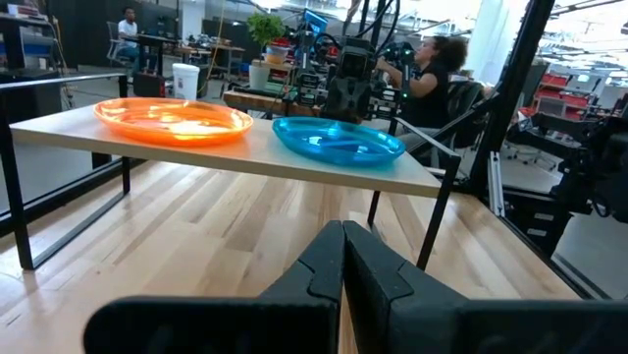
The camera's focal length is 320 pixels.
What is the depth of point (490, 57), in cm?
419.4
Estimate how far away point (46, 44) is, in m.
4.049
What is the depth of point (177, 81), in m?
5.151
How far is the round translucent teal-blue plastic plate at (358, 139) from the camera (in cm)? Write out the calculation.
Physical size ≈ 14.3 cm
Edge pixels: (274, 130), (400, 154)
Size in pixels = √((400 − 274)² + (154 − 130)²) = 128 px
Distance from the camera = focal length × physical size ÷ size in pixels = 320 × 14.3 ÷ 128 = 35.8 cm
